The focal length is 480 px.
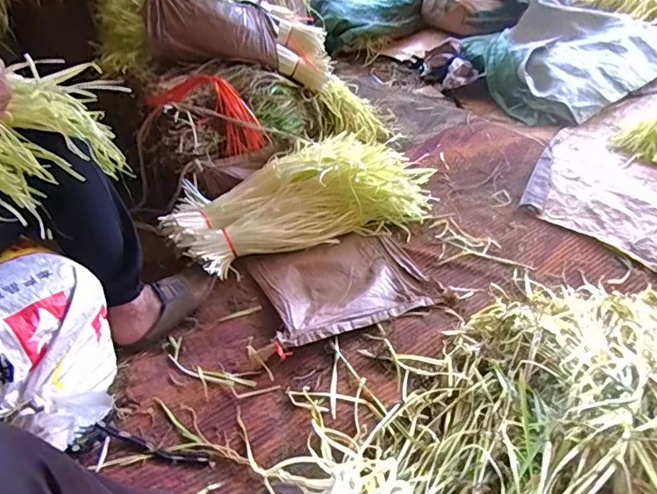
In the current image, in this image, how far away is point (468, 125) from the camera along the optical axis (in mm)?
1526

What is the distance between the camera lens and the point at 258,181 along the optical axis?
1.152 meters

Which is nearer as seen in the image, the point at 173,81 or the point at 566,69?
the point at 173,81

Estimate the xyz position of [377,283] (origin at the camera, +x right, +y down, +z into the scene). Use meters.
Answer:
(0.104, 0.078, 1.012)

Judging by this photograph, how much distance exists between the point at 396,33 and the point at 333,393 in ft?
6.326

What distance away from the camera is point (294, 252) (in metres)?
1.093

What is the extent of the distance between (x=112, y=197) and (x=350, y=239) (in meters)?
0.521

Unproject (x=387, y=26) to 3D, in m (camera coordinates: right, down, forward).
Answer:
(0.278, -1.035, 2.235)

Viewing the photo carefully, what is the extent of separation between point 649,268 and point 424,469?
26.82 inches

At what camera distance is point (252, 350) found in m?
0.895

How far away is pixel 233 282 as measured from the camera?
3.434 feet

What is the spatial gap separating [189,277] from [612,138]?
127.9 cm

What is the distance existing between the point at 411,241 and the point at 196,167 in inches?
21.95

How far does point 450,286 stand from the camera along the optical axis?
3.231 ft

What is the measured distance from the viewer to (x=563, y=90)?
1.568m

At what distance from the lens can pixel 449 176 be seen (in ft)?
4.296

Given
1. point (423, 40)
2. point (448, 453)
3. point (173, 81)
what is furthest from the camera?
point (423, 40)

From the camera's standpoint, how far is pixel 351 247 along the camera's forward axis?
3.649ft

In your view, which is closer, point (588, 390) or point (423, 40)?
point (588, 390)

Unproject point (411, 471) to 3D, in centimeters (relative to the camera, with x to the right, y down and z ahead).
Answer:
(12.0, 32.6, 69.2)

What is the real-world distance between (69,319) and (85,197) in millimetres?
221

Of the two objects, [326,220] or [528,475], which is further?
[326,220]

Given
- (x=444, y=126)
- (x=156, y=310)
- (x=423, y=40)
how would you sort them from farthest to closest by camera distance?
(x=423, y=40) → (x=444, y=126) → (x=156, y=310)
